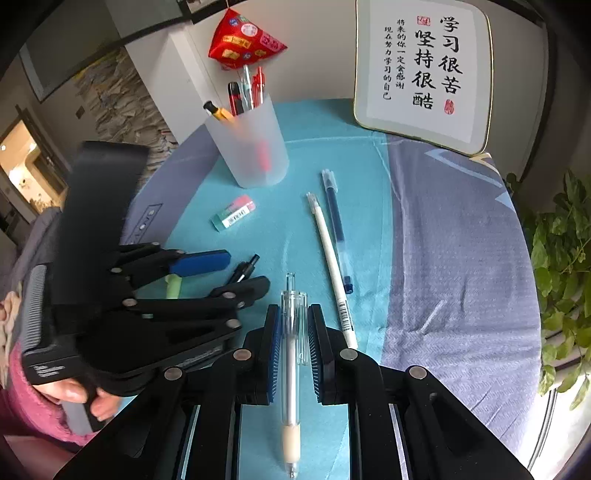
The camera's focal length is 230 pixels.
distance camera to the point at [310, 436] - 0.11 m
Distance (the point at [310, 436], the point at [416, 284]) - 0.13 m
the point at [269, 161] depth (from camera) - 0.23 m
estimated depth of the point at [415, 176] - 0.21 m
